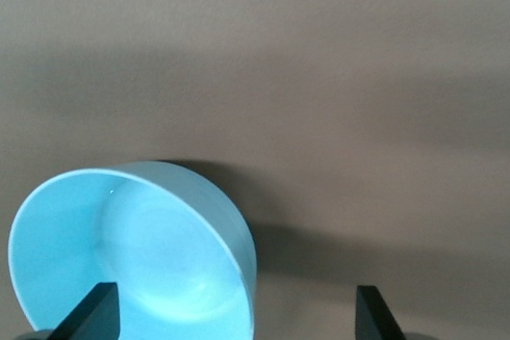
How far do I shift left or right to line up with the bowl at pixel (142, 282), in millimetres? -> Around 60 mm to the left.
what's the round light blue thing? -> a bowl or cup
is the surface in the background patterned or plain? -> plain, with soft shadows
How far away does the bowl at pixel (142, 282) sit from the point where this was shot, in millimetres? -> Depth: 227 mm.
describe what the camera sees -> A light blue bowl or cup with its open side showing sits at the lower left on a plain grey-brown surface, with dark gripper fingertips at the bottom edge.
